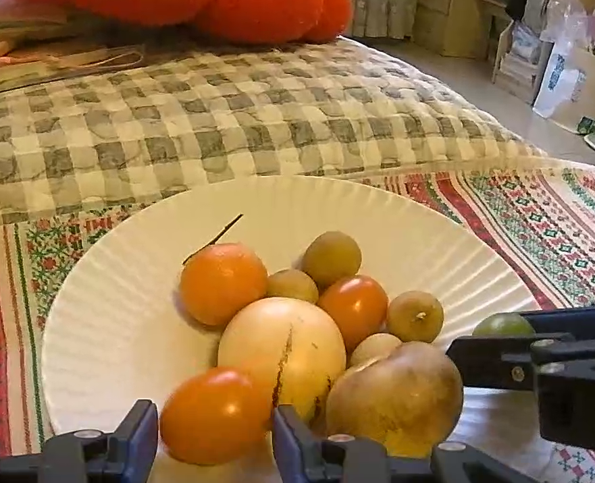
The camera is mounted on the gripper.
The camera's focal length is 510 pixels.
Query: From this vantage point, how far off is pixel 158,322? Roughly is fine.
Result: about 211 mm
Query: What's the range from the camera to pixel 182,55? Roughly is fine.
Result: about 387 mm
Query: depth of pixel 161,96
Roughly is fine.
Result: about 319 mm
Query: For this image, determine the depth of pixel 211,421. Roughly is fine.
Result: about 135 mm
